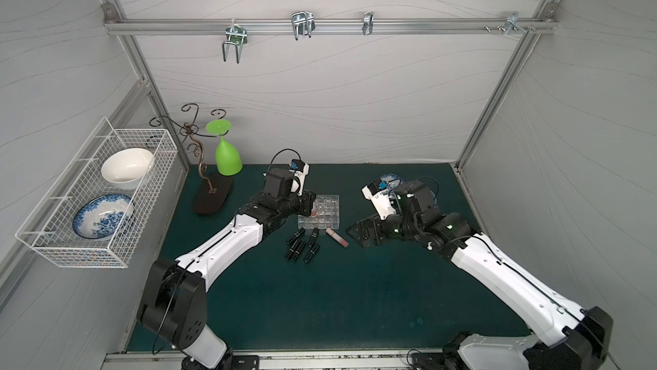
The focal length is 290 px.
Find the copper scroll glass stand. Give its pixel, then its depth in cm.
(211, 197), 111.4 cm
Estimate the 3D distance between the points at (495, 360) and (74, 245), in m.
0.91
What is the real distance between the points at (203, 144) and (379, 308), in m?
0.77
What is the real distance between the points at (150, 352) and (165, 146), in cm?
55.1
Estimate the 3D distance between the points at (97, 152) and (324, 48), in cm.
69.7
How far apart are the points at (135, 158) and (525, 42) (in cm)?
115.7
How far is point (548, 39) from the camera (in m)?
0.83
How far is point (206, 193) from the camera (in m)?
1.11
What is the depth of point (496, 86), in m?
1.01
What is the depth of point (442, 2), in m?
0.81
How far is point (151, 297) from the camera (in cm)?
45.7
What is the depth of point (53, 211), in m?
0.59
